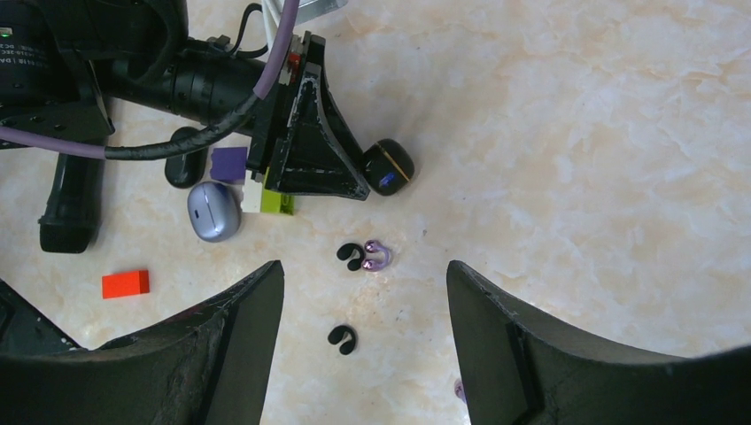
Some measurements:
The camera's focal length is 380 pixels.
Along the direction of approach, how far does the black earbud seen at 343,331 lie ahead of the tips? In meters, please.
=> 0.068 meters
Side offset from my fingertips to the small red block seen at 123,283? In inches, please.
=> left by 10.6 inches
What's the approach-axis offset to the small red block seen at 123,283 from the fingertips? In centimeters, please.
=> 12.9 centimeters
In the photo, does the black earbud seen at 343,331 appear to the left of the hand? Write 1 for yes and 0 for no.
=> 1
